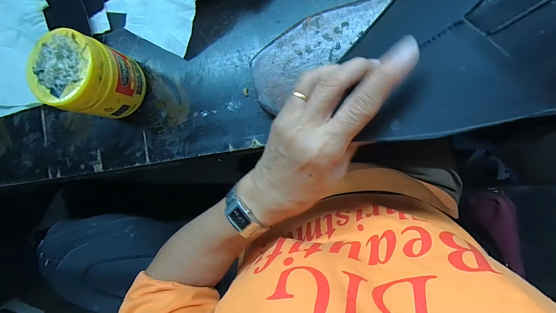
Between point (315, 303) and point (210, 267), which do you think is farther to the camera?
point (210, 267)

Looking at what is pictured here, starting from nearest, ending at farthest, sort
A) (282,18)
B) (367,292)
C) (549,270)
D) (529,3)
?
(529,3) → (367,292) → (282,18) → (549,270)

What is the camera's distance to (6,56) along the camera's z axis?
1.223 feet

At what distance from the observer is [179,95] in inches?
13.95

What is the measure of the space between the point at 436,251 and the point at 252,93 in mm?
275

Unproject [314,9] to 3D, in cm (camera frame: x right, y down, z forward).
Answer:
(5.0, -19.8, 32.1)

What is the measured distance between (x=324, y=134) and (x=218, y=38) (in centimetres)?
26.3

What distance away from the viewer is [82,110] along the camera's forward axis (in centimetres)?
29.4

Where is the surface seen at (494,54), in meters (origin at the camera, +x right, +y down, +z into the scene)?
(0.128, -0.061, 0.141)

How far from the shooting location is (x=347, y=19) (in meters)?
0.297

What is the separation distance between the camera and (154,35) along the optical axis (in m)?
0.352

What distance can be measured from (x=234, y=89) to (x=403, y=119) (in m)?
0.237

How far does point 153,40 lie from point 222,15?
11.0 cm

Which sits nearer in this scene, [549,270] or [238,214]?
[238,214]

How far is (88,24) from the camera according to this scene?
0.353 metres

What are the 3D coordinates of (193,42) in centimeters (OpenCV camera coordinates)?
(-12.2, -16.4, 34.4)

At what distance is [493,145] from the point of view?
2.202ft

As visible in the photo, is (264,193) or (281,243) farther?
(281,243)

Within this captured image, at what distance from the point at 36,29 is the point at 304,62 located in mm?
404

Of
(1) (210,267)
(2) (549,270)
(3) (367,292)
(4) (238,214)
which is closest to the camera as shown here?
(3) (367,292)

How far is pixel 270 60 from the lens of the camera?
12.22 inches

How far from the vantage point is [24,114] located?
388 mm

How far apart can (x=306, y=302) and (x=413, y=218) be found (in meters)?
0.132
